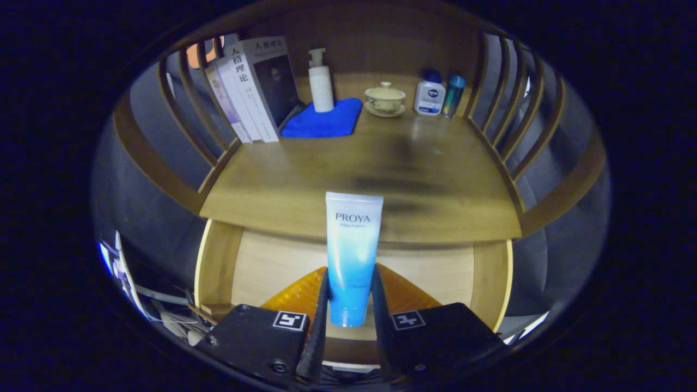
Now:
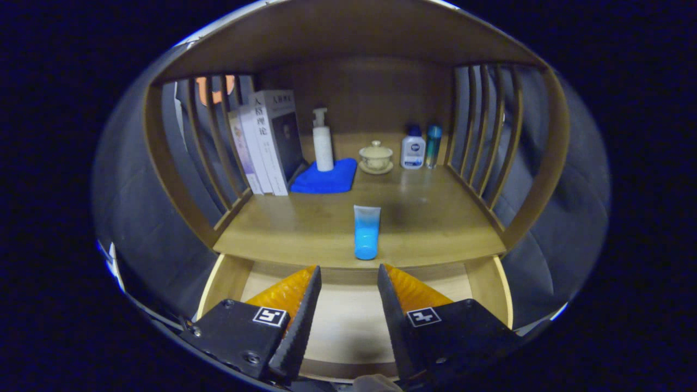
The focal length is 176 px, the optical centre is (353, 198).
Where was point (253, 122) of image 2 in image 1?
[232, 71]
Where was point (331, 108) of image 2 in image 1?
[331, 48]
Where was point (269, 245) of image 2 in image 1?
[255, 206]
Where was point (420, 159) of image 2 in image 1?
[438, 106]
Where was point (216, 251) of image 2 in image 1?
[204, 217]
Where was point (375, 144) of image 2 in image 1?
[385, 84]
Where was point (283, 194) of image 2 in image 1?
[273, 140]
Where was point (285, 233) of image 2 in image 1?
[272, 190]
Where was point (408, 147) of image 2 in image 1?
[425, 92]
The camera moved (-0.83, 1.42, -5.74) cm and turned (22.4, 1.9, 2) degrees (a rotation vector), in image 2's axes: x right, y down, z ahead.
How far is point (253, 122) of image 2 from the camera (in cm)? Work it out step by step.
Same point in image 1: (232, 71)
Lens distortion: too large to triangulate
Depth ≈ 26.8 cm
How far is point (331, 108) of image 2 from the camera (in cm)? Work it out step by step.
Same point in image 1: (331, 48)
Lens distortion: too large to triangulate
Depth ≈ 38.9 cm
